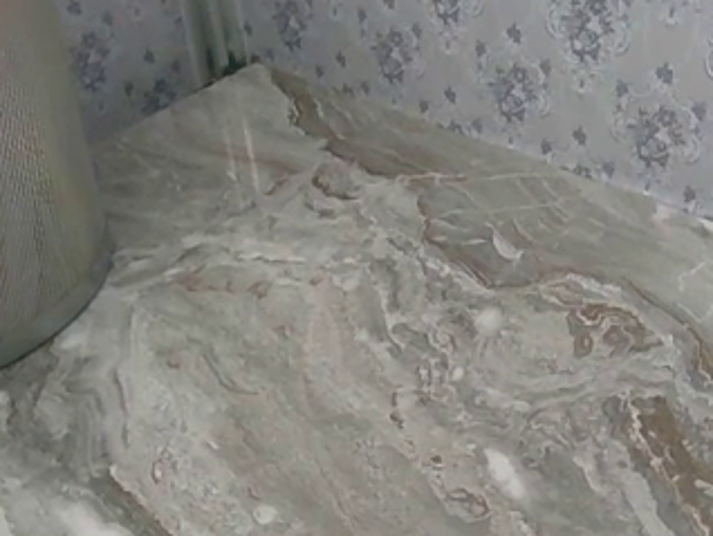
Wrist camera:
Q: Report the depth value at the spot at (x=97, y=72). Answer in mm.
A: 768 mm
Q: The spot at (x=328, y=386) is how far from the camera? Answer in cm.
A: 47.2 cm
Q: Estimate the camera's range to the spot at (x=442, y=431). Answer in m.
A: 0.440 m
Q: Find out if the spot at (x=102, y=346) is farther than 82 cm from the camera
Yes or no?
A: no
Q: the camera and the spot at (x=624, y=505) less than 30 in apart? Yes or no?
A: yes
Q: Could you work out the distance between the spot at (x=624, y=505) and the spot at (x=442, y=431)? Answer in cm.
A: 9.6 cm
